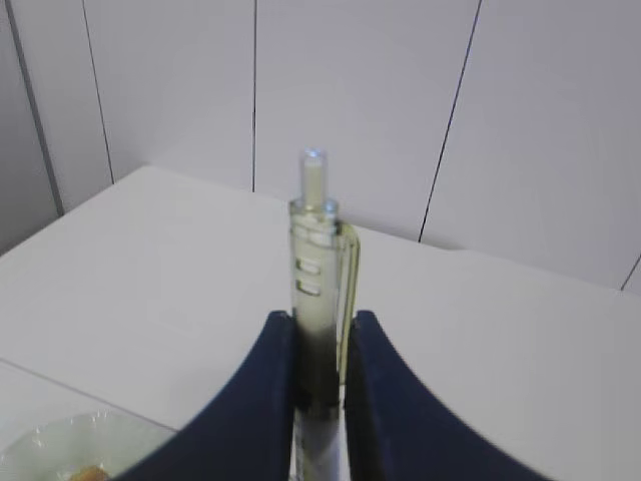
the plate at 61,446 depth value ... 581 millimeters.
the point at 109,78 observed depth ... 1131 millimeters.
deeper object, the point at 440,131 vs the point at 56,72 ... The point at 56,72.
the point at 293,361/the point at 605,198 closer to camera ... The point at 293,361.
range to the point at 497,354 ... 803 millimeters.
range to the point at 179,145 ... 1165 millimeters.
